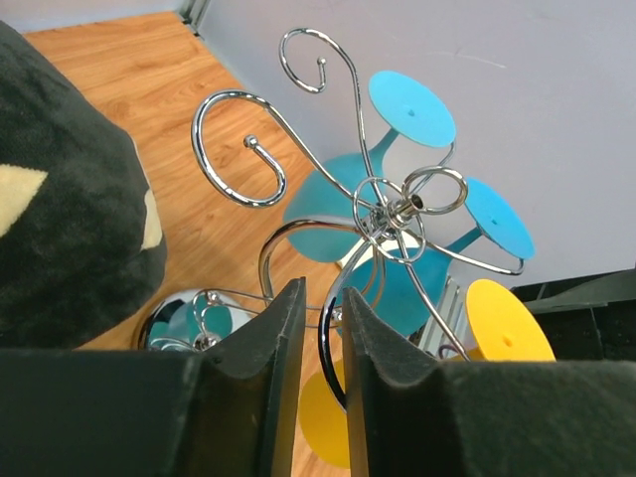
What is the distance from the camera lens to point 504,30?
550 millimetres

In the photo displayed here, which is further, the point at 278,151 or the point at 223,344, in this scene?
the point at 278,151

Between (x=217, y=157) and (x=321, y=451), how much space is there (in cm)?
45.8

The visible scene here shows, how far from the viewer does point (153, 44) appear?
632mm

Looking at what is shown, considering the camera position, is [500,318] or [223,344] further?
[500,318]

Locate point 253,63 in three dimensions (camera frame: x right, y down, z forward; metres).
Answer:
(-0.138, -0.351, 0.757)

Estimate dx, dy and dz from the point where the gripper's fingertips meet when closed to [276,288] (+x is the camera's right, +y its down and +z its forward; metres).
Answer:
(-0.067, 0.048, 0.406)

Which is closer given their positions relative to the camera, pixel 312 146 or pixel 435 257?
pixel 435 257

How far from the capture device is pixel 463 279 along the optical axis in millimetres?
822

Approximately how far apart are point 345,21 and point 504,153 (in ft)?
1.128

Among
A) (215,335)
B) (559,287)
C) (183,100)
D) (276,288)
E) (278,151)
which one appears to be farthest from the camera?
(278,151)

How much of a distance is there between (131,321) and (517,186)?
620 mm

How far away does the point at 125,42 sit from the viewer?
0.599m

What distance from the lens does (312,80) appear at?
72.4 centimetres

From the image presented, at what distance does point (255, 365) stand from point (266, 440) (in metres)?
0.013

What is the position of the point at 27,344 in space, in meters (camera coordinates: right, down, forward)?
(-0.193, 0.067, 0.249)

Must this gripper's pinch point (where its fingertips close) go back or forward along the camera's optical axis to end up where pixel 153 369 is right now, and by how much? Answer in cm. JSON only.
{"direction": "back", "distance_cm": 11.6}

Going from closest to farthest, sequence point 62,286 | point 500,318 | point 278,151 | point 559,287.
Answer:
point 500,318 → point 62,286 → point 559,287 → point 278,151

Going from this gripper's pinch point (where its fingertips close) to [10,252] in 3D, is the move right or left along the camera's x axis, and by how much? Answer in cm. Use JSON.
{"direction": "left", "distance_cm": 18.3}

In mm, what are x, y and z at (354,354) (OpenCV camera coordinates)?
(6, 24, 83)

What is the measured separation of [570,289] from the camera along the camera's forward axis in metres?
0.271

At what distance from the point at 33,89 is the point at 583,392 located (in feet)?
1.010

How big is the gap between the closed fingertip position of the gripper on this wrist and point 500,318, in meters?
0.128

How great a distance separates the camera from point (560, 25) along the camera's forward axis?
0.518 m

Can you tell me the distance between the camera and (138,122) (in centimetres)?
54.6

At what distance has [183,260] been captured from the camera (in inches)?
19.30

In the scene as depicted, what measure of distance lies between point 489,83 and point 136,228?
550mm
